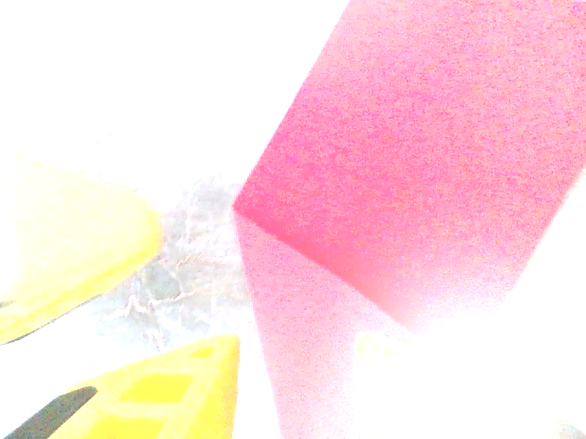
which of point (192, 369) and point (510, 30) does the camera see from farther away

point (510, 30)

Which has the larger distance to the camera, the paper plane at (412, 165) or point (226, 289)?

point (226, 289)

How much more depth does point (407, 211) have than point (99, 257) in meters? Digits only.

0.031

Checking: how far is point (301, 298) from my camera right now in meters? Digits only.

0.128

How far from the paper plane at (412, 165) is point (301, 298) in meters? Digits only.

0.060

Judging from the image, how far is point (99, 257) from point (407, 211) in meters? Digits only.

0.091

